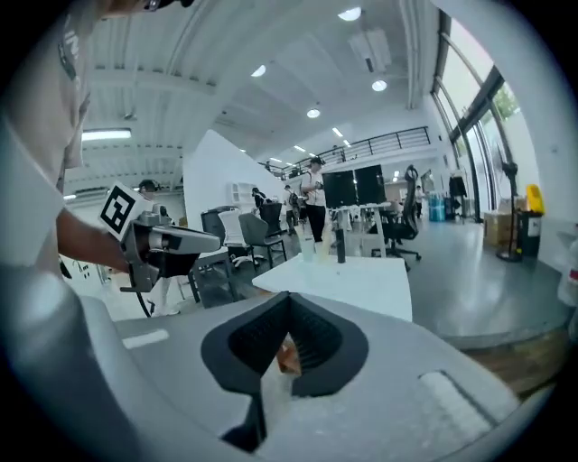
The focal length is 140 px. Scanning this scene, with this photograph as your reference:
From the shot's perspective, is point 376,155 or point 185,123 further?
point 376,155

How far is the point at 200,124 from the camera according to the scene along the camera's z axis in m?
1.643

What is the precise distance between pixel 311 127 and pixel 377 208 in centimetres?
690.2

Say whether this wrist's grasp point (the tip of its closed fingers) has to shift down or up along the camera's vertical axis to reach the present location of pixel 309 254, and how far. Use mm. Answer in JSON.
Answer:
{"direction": "down", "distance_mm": 103}

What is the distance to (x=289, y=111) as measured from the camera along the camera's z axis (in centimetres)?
514.5

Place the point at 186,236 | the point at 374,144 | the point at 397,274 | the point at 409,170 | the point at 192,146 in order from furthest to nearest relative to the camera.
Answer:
the point at 374,144
the point at 192,146
the point at 409,170
the point at 397,274
the point at 186,236

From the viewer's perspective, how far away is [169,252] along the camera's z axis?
0.522 ft

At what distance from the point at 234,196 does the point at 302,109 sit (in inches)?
201.14

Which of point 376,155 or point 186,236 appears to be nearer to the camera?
point 186,236

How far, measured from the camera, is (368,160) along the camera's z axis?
184.79 inches

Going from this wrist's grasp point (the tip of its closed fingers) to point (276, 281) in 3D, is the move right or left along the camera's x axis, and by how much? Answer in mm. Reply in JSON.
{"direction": "left", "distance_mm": 51}

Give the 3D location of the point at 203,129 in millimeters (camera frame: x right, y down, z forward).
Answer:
(-1404, -1570, 1720)

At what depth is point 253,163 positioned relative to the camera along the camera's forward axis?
14.554ft

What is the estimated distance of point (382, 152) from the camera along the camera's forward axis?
4.501 metres

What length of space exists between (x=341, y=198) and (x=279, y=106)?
231.17 inches

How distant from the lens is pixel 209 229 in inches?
94.34

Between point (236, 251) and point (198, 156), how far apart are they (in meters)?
2.439

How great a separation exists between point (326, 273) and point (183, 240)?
22.21 inches

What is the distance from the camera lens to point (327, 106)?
4.753 metres

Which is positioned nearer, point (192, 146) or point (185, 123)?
point (185, 123)

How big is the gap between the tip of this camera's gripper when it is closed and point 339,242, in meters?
0.574

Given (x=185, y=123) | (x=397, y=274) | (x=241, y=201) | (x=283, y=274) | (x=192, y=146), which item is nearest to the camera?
(x=397, y=274)

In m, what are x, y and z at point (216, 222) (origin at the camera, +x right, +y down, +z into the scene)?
(-1.346, -0.070, 2.309)

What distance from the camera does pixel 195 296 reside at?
1.520 metres

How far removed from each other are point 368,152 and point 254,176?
16.010 feet

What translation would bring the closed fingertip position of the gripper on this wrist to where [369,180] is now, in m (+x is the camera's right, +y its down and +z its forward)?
(0.966, -0.612, 1.366)

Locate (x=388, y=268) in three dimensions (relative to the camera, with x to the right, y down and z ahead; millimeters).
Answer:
(415, 178, 491)
